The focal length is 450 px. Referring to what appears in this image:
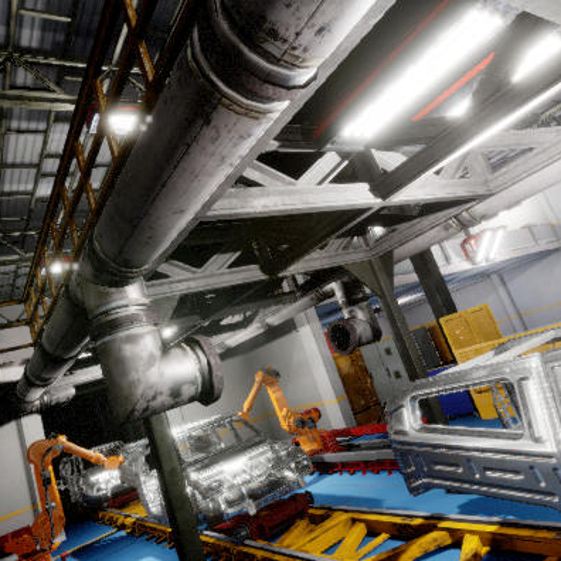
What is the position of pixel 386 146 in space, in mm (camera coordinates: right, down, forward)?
(940, -1221, 4189)

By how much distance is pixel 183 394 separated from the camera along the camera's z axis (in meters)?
3.51

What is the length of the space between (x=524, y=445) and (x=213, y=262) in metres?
3.69

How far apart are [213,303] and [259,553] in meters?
3.42

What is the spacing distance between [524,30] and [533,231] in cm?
2363

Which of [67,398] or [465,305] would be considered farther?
[465,305]

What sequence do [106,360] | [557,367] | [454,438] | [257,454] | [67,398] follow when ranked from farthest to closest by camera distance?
[67,398] > [257,454] > [106,360] > [454,438] > [557,367]

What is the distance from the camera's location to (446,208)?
6049 millimetres

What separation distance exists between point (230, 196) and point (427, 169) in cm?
172

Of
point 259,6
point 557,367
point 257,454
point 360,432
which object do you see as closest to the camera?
point 259,6

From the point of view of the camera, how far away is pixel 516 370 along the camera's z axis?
9.35 ft

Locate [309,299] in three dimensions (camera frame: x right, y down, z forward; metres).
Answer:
(0.51, 0.35, 8.59)

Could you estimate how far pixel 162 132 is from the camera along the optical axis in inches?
81.1

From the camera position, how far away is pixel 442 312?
11.8 meters

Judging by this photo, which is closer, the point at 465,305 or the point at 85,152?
the point at 85,152

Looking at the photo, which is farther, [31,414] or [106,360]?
[31,414]

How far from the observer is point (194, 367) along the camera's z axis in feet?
11.7

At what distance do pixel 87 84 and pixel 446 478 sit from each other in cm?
461

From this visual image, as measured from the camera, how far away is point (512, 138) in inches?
209

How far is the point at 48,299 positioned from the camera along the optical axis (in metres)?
21.0

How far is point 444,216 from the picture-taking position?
6.09 metres

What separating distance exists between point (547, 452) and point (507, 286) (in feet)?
91.5

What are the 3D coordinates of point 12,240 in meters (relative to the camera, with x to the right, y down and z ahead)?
(-9.09, -1.37, 14.57)
